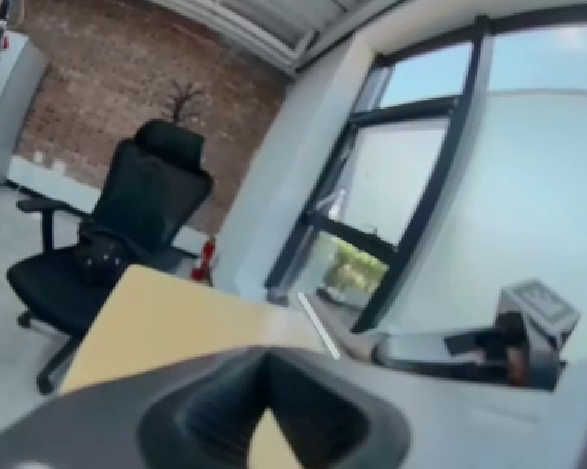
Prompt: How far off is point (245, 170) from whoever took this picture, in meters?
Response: Approx. 2.579 meters

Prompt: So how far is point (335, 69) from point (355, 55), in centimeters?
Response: Approx. 21.2 centimeters

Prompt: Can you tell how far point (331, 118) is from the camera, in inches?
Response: Approx. 63.6 inches

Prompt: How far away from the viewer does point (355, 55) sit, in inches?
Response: Approx. 61.0 inches

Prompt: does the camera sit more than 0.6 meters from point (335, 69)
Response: Yes

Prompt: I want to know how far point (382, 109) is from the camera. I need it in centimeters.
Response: Approx. 138.8 centimeters

